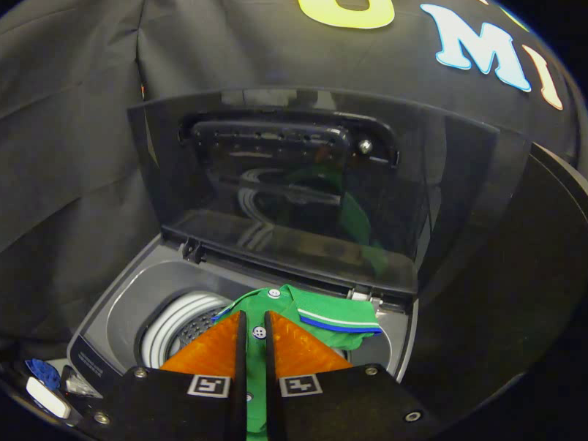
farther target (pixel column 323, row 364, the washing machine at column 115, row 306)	the washing machine at column 115, row 306
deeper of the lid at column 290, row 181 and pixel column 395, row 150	the lid at column 290, row 181
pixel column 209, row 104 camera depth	18.0 centimeters
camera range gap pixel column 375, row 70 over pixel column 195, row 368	43.6 centimeters
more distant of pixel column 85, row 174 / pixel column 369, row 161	pixel column 85, row 174
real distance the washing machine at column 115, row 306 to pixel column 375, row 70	82.2 centimeters
